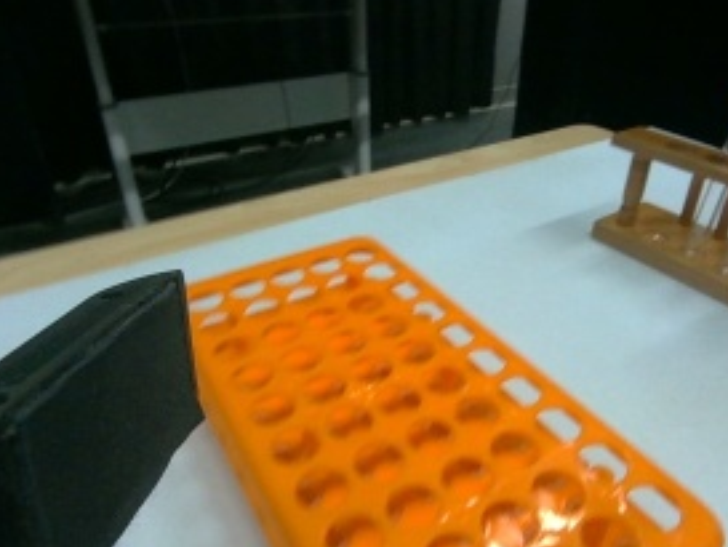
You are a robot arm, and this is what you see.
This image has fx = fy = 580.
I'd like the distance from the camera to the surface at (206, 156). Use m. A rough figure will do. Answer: About 2.3 m.
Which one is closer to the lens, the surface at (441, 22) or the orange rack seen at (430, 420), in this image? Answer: The orange rack seen at (430, 420).
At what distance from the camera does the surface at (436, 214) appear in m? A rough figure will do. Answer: About 0.5 m.
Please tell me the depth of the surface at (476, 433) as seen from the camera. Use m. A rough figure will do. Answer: About 0.2 m.
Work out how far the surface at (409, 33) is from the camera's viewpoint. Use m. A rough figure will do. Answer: About 2.4 m.
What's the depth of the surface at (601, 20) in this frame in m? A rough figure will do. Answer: About 1.3 m.
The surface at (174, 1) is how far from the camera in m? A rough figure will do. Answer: About 1.8 m.
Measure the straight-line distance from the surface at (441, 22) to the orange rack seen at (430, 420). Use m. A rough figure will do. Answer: About 2.5 m.
